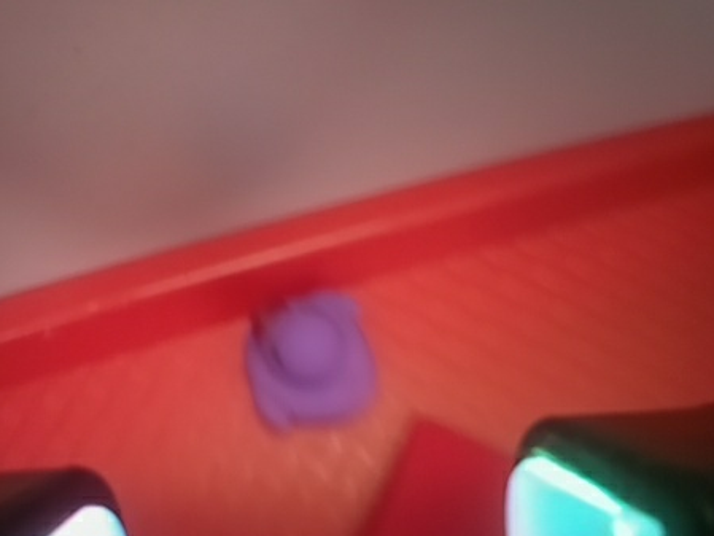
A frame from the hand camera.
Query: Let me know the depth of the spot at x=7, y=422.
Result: 132 millimetres
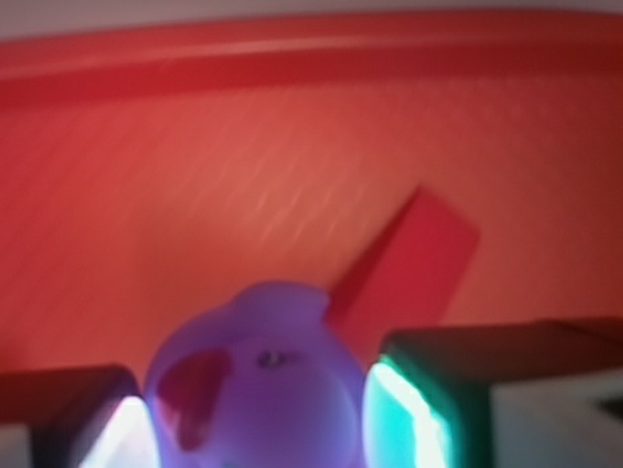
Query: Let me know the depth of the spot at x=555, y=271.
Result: 182 millimetres
